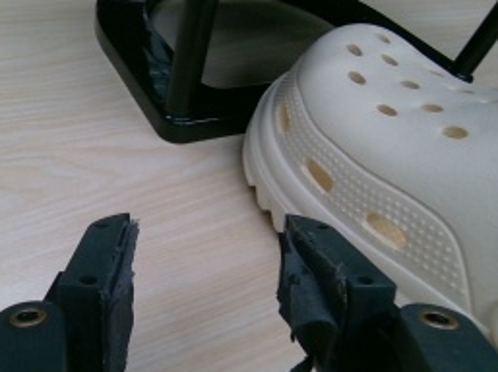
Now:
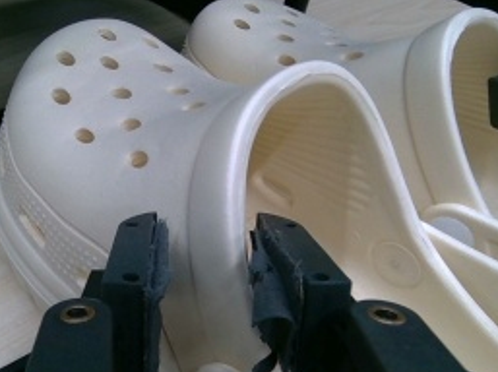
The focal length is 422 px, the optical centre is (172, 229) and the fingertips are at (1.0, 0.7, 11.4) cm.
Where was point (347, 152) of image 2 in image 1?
out of view
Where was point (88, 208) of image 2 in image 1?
[400, 163]
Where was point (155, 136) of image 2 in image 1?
[468, 118]
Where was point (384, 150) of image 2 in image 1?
out of view
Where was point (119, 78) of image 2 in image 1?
[402, 73]
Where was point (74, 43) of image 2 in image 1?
[358, 39]
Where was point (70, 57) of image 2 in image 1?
[358, 49]
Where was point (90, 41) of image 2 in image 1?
[370, 40]
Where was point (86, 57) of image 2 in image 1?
[370, 52]
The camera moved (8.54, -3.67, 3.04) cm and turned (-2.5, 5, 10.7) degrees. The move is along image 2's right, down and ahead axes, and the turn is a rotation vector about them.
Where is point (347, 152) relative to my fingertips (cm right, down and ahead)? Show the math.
In image 1: out of view, so can't triangulate
Estimated depth ≈ 13.5 cm
Right of the camera = (x - centre x) · depth / focal length = (347 - 172) · 13.5 / 422 = 5.6 cm
Down from the camera = (y - centre y) · depth / focal length = (152 - 229) · 13.5 / 422 = -2.5 cm
Offset = (right, down, depth) - fingertips = (5.6, -2.5, 13.5) - (1.0, 0.7, 11.4) = (4.6, -3.2, 2.1) cm
Between the fingers? no
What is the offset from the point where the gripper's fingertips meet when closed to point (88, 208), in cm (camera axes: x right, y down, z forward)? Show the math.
In image 1: (400, 163)
Lens distortion: small
With the camera's turn undone = (400, 163) rotated by (2.5, -5, -10.7) degrees = (339, 110)
Shift in x = 339 - 88 = 251 px
Pixels from centre = 339 - 172 = 167 px
Depth = (focal length · move right - pixels from centre · move ahead) / shift = (422 · 8.54 - 167 · 3.04) / 251 = (3603.88 - 507.68) / 251 = 3096.2 / 251 = 12.3 cm
Right of the camera = (x - centre x) · depth / focal length = (88 - 172) · 12.3 / 422 = -2.4 cm
Down from the camera = (y - centre y) · depth / focal length = (208 - 229) · 12.3 / 422 = -0.6 cm
Offset = (right, down, depth) - fingertips = (-2.4, -0.6, 12.3) - (1.0, 0.7, 11.4) = (-3.4, -1.3, 0.9) cm
Between the fingers? maybe
